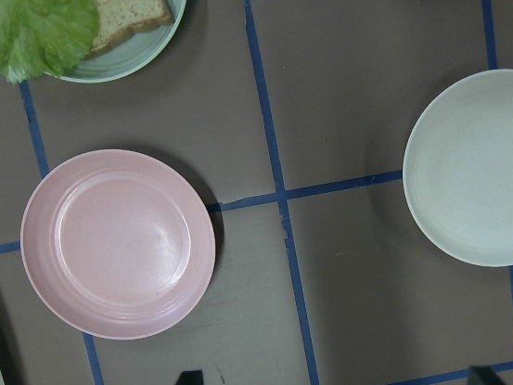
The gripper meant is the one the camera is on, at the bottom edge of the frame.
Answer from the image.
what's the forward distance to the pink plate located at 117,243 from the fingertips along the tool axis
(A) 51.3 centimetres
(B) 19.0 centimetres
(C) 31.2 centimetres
C
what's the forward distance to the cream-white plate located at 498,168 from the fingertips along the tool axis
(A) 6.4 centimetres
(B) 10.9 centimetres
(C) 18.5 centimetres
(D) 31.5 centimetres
D
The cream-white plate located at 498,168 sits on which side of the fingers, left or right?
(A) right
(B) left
A
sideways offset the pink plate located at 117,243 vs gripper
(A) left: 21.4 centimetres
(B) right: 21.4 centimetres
A
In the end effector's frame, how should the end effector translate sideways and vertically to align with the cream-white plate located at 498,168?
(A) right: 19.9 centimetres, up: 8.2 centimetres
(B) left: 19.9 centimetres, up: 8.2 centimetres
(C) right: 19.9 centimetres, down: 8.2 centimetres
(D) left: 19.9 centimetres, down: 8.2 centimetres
A
